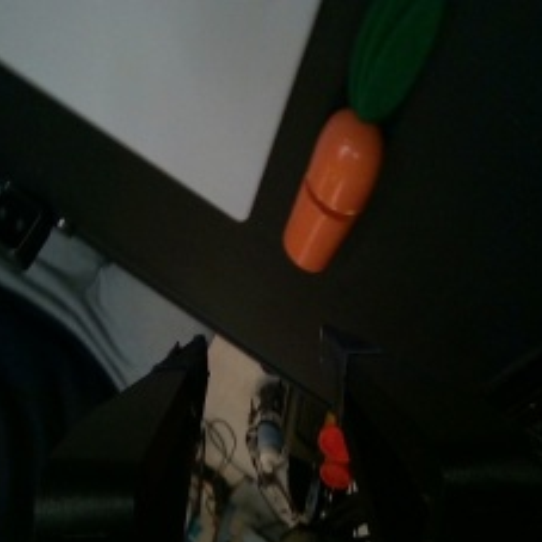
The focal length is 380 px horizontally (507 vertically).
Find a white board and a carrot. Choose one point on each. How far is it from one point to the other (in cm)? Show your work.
White board: at (154, 72), depth ≈ 22.5 cm
Carrot: at (333, 187), depth ≈ 20.4 cm
Difference across the image ≈ 11.7 cm
Depth difference = 22.5 − 20.4 = 2.1 cm
Distance = √(difference across the image² + depth difference²) = √(11.7² + 2.1²) = 11.9 cm
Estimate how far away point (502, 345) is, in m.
0.244
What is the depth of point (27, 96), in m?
0.265
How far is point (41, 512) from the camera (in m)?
0.070
